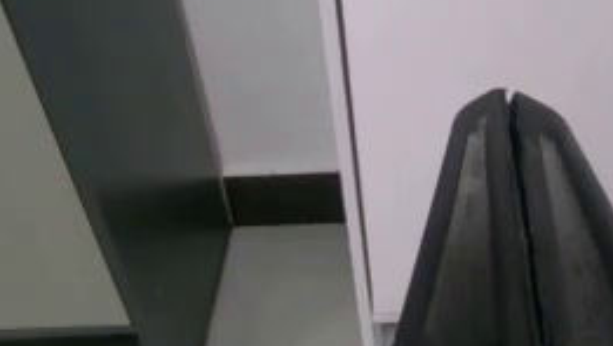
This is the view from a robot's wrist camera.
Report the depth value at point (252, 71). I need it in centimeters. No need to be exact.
80 centimeters, roughly.
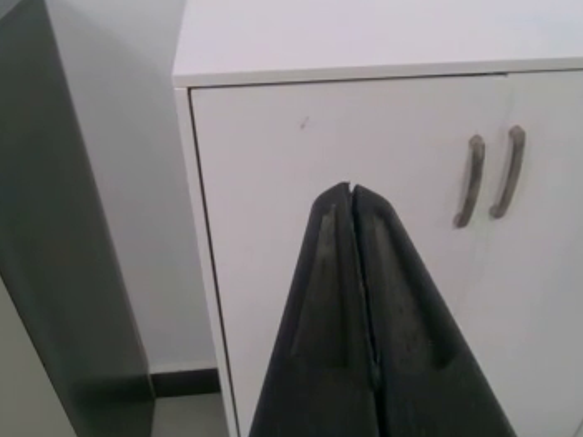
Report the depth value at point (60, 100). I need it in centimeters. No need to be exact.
66 centimeters, roughly.
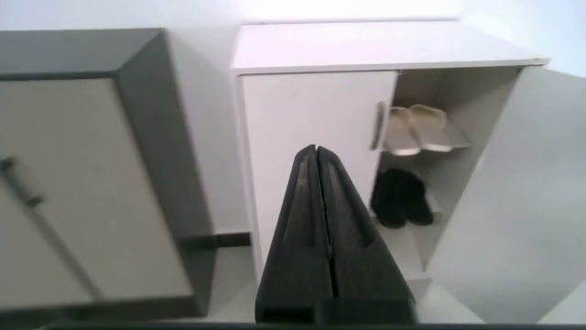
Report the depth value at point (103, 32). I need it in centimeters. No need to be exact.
61 centimeters, roughly.
